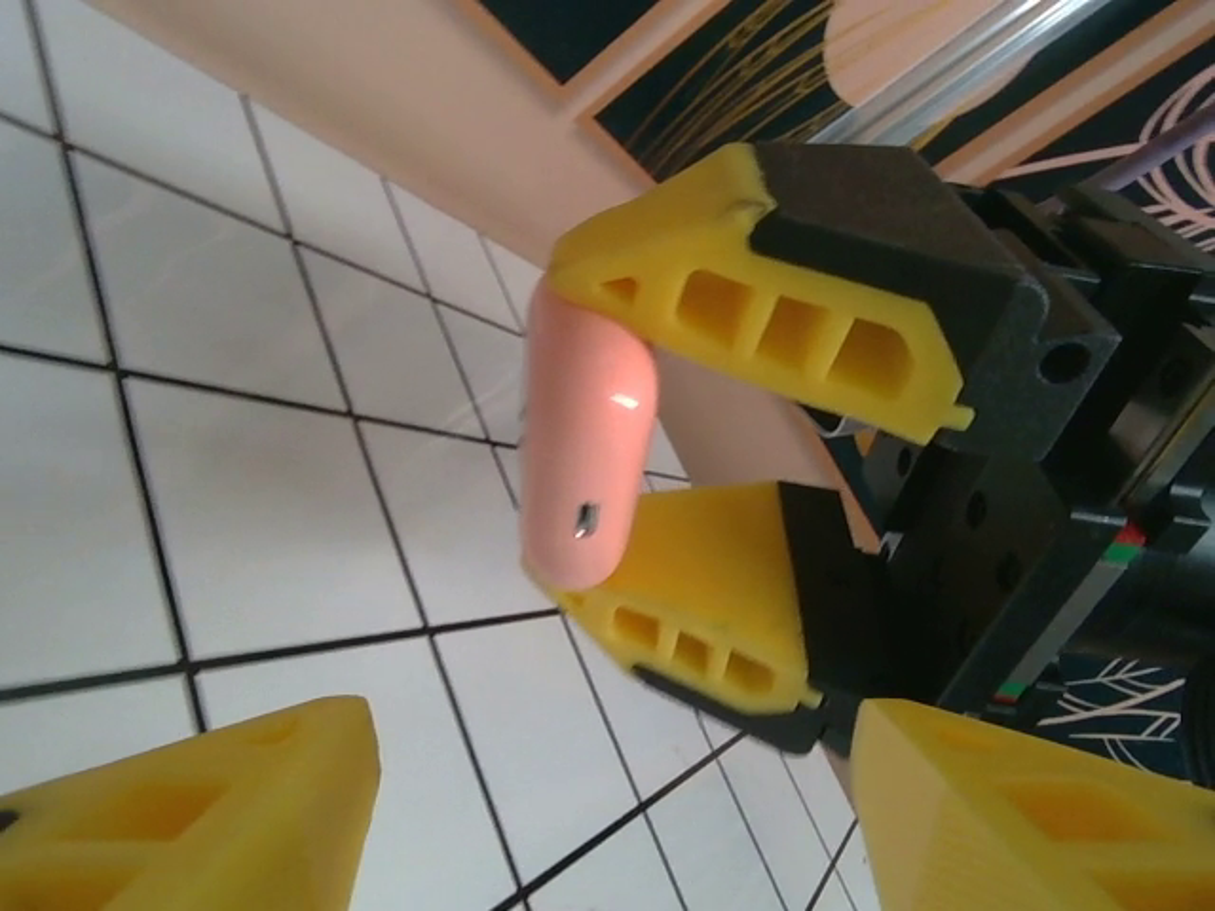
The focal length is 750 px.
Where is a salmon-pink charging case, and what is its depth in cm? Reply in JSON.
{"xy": [593, 374], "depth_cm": 11.7}
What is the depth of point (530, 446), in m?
0.13
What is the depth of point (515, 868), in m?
0.27
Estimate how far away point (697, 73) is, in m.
0.56
